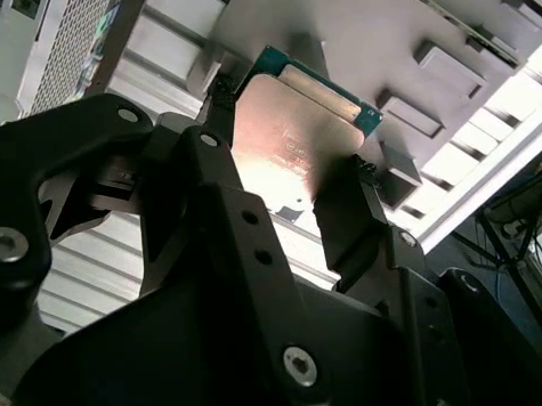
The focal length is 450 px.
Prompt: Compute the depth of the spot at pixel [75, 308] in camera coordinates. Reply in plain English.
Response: Roughly 21.5 in.

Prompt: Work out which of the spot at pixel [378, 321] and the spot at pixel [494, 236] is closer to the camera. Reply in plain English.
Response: Pretty sure it's the spot at pixel [378, 321].

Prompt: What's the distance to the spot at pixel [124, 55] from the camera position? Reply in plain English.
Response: 13.9 in.

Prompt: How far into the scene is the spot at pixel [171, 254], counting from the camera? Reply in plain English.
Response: Close to 3.7 in.

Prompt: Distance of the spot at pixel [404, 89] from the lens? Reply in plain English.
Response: About 14.4 in.

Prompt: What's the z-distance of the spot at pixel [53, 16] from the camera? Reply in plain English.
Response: Approximately 7.3 in.

